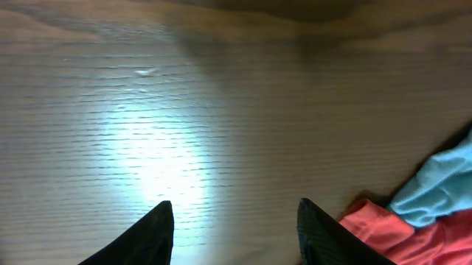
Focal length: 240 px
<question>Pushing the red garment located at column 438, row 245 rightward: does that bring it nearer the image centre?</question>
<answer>no</answer>
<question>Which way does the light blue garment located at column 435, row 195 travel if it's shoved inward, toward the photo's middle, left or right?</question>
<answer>left</answer>
